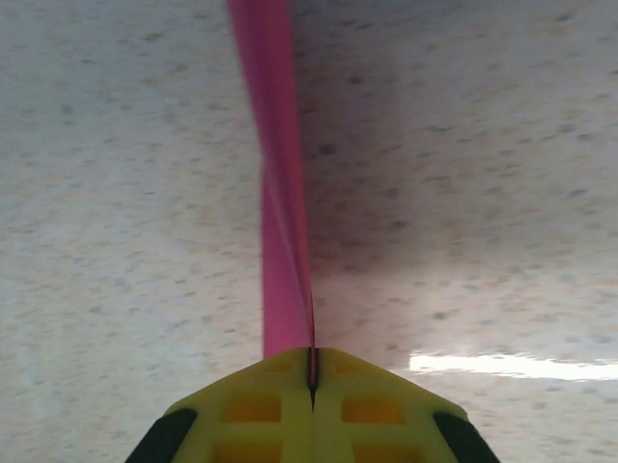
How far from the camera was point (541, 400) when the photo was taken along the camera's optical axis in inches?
5.13

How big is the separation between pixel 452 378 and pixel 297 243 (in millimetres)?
78

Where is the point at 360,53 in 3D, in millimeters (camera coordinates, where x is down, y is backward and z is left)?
(-62, -130, -18)

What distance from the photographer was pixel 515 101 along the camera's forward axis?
117 millimetres

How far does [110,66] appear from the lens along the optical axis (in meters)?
0.17

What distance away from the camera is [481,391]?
0.14 meters

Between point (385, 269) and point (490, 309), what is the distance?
0.04 metres

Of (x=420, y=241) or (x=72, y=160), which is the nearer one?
(x=420, y=241)

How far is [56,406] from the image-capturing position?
9.20 inches

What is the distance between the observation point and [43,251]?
21.1 centimetres

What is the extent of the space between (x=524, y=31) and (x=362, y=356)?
0.412ft

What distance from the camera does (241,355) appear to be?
173 mm

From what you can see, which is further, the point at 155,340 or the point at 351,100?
the point at 155,340

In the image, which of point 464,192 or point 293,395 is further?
point 464,192

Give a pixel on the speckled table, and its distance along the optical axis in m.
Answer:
[483, 145], 0.122 m

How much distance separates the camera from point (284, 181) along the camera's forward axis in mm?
150

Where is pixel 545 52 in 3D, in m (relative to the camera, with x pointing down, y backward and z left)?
(-0.054, -0.112, -0.071)

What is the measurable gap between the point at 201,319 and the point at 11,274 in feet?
0.46
